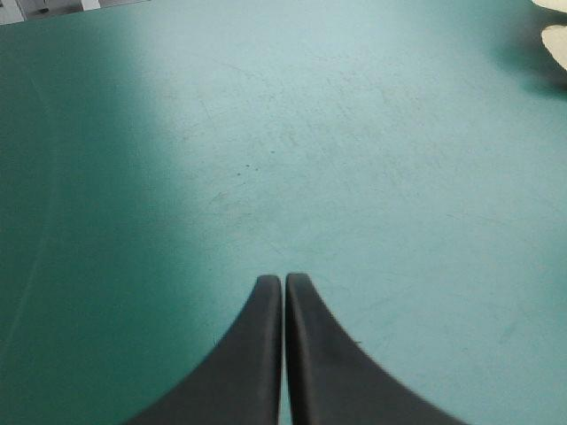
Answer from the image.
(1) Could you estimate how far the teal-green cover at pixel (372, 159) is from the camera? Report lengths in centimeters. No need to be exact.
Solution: Roughly 40cm.
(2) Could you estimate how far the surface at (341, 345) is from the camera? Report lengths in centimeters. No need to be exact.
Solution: Roughly 8cm.
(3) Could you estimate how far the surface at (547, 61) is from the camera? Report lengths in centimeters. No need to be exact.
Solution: Roughly 50cm.
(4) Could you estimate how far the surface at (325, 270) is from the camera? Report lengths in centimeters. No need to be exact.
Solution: Roughly 32cm.
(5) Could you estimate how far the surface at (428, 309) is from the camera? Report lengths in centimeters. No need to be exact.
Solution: Roughly 30cm.
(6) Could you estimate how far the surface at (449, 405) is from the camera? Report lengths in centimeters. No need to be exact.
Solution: Roughly 25cm.
